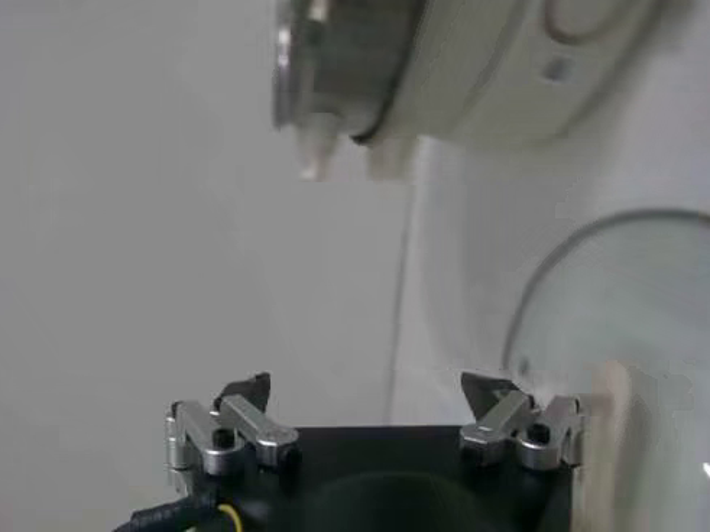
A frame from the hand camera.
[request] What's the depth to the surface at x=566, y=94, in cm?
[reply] Estimated at 30.6 centimetres.
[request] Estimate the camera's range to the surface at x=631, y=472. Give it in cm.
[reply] I'd estimate 28.9 centimetres.
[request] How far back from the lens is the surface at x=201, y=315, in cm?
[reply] 65.1 centimetres from the camera.
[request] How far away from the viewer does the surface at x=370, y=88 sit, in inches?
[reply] It's about 11.7 inches away.
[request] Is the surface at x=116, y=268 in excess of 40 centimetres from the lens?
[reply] yep
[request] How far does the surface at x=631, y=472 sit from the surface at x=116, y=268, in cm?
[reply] approx 60.0 centimetres
